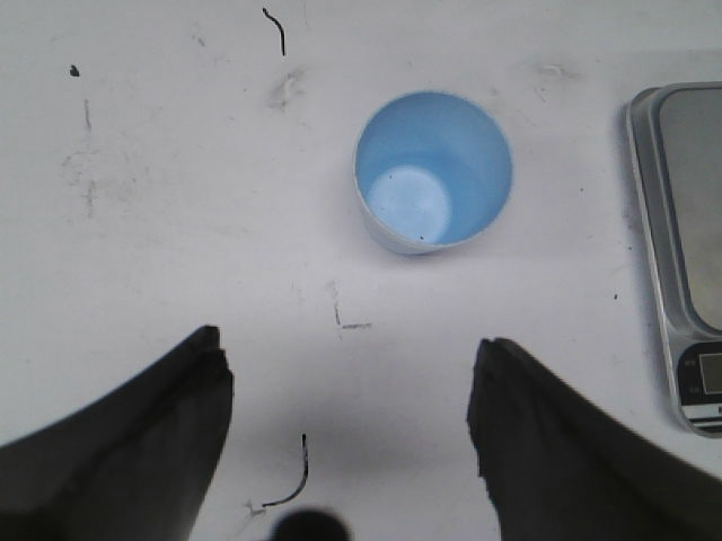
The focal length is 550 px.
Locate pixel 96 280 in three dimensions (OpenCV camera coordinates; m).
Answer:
(-0.150, 0.020, 0.315)

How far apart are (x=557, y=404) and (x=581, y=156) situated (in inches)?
11.65

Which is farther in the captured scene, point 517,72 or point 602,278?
point 517,72

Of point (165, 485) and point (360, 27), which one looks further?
point (360, 27)

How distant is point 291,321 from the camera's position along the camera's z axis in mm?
318

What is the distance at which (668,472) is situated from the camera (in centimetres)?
7.0

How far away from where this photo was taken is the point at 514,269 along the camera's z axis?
1.096 feet

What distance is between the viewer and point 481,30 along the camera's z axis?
364mm

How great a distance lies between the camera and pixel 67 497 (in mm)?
61

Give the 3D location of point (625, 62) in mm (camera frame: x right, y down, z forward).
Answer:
(173, -120, 365)

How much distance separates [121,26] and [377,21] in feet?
0.525

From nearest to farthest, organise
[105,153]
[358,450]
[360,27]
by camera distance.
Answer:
[358,450]
[105,153]
[360,27]

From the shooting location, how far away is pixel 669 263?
30.8 cm

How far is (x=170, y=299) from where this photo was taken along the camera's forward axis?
31.6 cm

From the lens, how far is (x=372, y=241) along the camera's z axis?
1.088ft

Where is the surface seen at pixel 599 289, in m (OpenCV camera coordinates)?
(0.143, 0.026, 0.335)

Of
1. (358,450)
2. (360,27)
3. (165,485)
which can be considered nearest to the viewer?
(165,485)

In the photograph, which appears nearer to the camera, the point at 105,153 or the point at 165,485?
the point at 165,485

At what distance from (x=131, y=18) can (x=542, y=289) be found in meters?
0.303

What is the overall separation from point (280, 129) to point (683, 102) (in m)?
0.235

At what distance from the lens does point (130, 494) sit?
7.5 cm

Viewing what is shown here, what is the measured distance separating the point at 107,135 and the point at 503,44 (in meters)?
0.254

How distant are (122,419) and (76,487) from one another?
0.053 ft
